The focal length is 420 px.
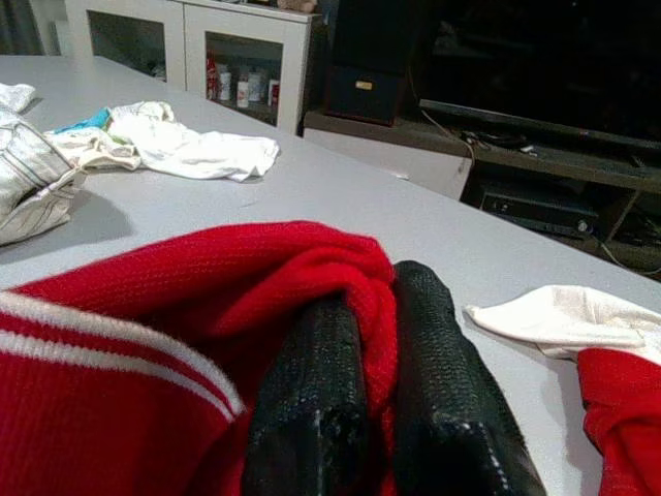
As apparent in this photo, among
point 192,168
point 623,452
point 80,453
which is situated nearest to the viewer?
point 80,453

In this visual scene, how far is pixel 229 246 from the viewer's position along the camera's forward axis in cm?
7.2

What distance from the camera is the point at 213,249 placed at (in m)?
0.071

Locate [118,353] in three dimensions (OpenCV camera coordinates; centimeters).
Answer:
(-3.2, 1.7, 6.4)

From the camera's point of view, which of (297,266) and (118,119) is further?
(118,119)

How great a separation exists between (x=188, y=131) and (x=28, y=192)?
1.022 ft

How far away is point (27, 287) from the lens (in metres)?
0.061

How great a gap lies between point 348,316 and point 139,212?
1.599 feet

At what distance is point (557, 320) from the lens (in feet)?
1.371

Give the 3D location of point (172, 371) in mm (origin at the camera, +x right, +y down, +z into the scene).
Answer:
(-27, 22, 72)

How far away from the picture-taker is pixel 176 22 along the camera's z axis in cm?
120.9

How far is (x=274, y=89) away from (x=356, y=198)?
86.8 cm

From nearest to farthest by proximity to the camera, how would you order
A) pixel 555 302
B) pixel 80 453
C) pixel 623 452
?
pixel 80 453
pixel 623 452
pixel 555 302

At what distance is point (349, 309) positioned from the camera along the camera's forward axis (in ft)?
0.235

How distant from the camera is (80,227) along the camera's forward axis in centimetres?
44.8

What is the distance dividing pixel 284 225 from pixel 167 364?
31 millimetres

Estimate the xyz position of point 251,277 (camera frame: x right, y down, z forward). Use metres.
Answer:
(-0.014, 0.006, 0.075)

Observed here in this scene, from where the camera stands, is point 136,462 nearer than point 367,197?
Yes

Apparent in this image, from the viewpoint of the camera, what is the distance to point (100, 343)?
2.44 inches

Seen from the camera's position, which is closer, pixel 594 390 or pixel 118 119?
pixel 594 390

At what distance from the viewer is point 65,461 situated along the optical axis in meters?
0.060

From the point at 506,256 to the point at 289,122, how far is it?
0.939m

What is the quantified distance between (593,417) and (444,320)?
0.328 m
